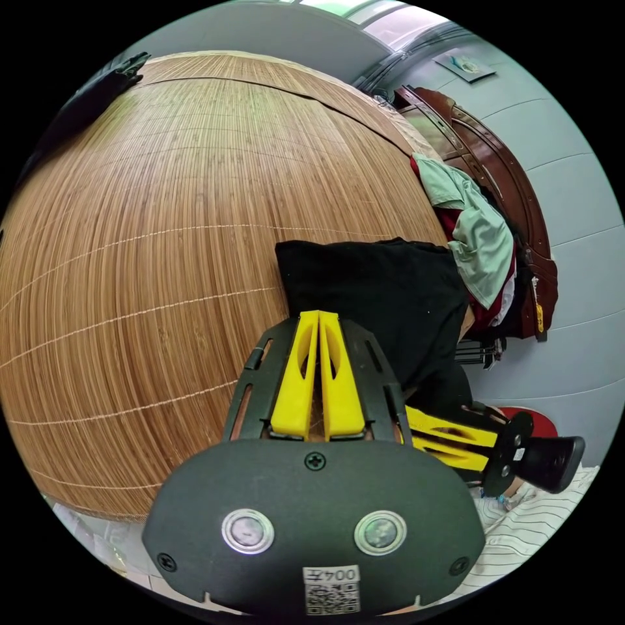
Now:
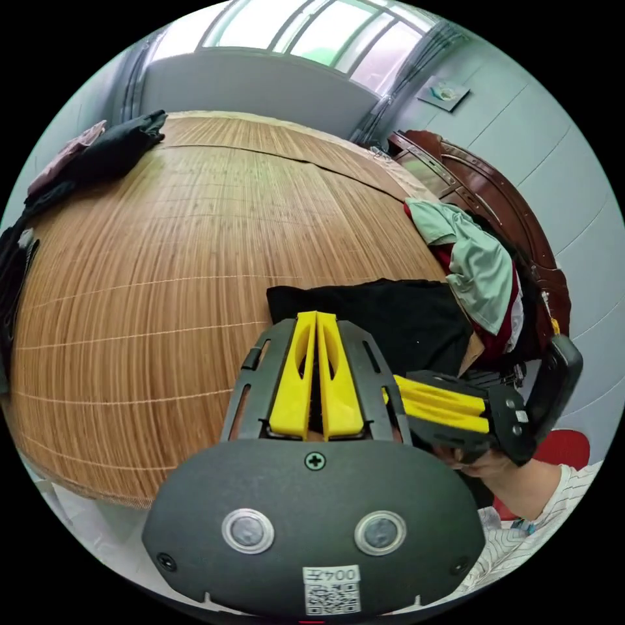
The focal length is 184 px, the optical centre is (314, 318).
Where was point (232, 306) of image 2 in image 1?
[229, 267]
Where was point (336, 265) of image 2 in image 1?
[350, 217]
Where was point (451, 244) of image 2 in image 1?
[458, 210]
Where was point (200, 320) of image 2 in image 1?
[187, 287]
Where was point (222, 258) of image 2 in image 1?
[212, 200]
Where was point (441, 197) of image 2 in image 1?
[445, 159]
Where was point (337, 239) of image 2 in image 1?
[349, 185]
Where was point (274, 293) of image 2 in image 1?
[285, 249]
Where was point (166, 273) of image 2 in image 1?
[136, 226]
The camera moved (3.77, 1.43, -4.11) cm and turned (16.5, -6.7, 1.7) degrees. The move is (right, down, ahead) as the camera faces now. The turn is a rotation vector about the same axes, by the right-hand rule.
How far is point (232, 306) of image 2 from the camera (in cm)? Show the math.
Match in image 1: (229, 267)
Lens distortion: too large to triangulate
Depth ≈ 18.9 cm
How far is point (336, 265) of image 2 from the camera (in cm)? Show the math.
Match in image 1: (350, 217)
Lens distortion: too large to triangulate
Depth ≈ 29.0 cm
